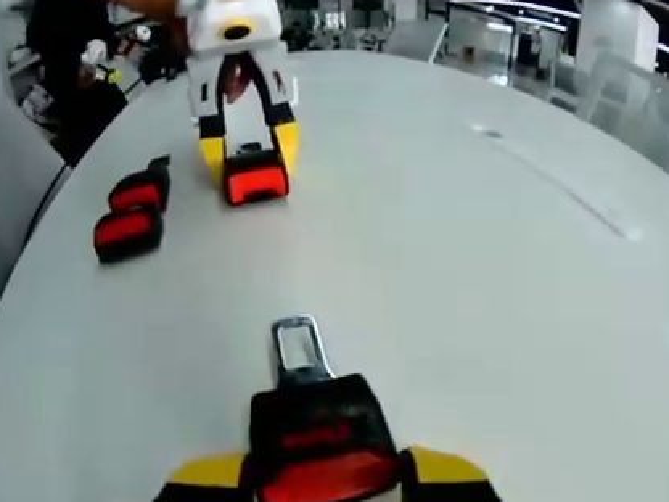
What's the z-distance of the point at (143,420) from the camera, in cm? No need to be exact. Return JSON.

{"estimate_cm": 12}

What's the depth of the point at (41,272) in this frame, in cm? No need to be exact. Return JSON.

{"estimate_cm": 21}

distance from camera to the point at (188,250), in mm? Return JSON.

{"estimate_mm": 223}

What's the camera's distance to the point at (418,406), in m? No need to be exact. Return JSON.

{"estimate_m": 0.14}

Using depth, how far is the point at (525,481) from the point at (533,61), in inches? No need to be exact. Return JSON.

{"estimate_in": 242}

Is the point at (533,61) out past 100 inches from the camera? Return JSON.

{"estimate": true}

